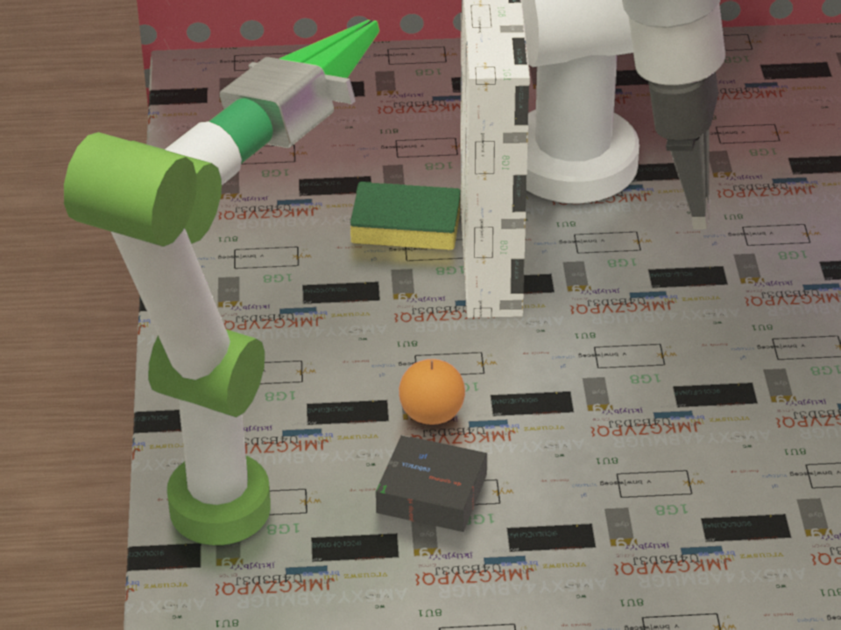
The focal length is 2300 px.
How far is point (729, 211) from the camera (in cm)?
235.2
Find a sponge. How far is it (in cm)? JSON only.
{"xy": [406, 215], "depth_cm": 230.6}
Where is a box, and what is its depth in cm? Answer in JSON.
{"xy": [493, 155], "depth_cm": 210.1}
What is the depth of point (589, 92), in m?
2.304
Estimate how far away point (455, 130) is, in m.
2.460
